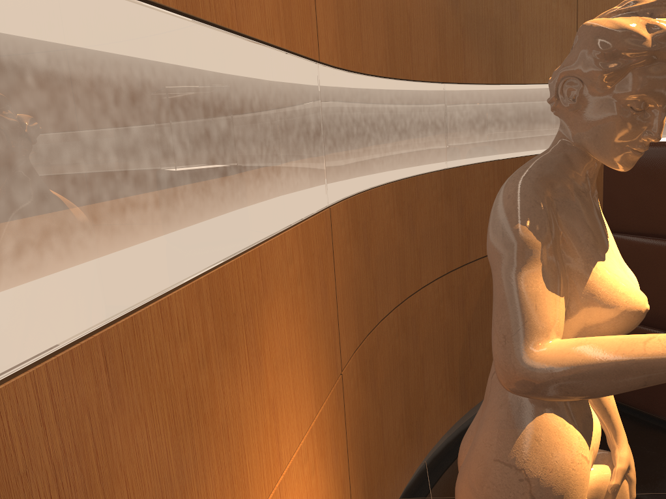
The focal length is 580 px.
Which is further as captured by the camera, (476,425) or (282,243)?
(282,243)

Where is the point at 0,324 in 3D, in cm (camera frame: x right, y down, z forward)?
(-32, 7, 55)

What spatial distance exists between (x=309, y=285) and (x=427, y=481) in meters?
1.71

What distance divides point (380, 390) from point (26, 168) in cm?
183

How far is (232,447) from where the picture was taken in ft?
3.37

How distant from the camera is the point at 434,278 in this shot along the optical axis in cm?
276

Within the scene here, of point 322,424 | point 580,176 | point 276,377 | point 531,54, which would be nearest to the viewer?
point 580,176

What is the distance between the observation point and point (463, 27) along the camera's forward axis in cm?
282

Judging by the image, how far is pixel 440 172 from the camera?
8.99 feet

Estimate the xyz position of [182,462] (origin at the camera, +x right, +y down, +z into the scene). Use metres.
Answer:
(-0.22, 0.32, 0.86)

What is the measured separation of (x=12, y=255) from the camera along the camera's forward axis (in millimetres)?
565

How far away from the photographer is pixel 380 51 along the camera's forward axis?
2.16 metres

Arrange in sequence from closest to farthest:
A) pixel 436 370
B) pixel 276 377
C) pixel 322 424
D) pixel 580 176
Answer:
pixel 580 176, pixel 276 377, pixel 322 424, pixel 436 370

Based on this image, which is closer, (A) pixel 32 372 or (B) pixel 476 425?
(A) pixel 32 372

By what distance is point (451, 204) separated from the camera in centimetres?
287

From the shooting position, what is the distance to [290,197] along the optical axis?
53.5 inches

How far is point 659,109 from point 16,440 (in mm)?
968

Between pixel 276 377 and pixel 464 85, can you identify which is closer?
pixel 276 377

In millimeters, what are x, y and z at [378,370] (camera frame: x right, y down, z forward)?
(173, 463, 2203)

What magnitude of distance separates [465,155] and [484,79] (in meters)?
0.43

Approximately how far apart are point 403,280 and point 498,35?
1527 mm

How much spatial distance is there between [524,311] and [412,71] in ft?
5.90

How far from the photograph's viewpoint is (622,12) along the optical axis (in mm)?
882
